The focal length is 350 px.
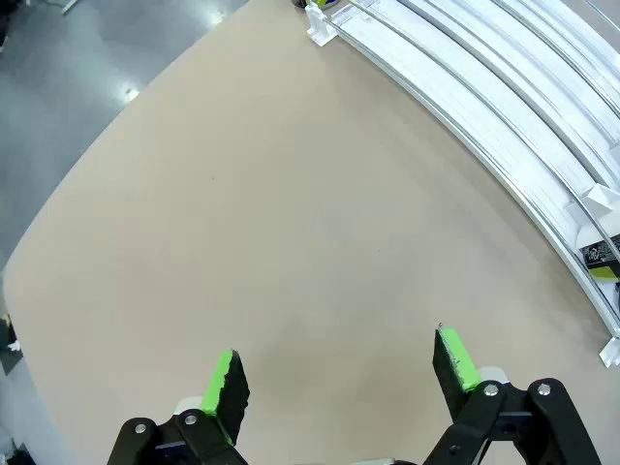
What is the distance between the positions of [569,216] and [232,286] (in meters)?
0.263

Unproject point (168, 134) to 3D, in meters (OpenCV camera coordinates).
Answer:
(-0.130, -0.094, 0.295)

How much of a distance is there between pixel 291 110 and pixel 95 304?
255 mm

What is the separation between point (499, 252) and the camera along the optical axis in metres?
0.226

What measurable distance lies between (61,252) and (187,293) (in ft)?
0.566

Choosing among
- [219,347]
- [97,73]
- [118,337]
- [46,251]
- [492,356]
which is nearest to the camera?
[492,356]

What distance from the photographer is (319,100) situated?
0.269 meters

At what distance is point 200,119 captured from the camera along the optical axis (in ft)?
0.951

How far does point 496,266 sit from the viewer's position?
22.6 cm

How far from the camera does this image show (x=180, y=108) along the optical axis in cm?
29.7

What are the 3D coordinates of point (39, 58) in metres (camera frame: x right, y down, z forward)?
(-1.990, -1.311, 1.773)

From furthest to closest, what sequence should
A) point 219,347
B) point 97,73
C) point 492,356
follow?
1. point 97,73
2. point 219,347
3. point 492,356

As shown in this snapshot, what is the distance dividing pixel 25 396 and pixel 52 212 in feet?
5.676

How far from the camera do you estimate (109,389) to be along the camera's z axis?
27.6 centimetres

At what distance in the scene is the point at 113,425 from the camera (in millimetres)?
271

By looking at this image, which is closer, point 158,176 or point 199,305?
point 199,305

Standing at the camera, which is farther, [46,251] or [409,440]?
[46,251]

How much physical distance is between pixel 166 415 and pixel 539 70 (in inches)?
17.25

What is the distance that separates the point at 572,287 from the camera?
0.210m

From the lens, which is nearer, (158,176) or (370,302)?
(370,302)

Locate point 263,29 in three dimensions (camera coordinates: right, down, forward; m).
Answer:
(-0.044, -0.197, 0.292)

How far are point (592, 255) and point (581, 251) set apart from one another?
0.052ft

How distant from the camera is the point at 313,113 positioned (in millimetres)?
268
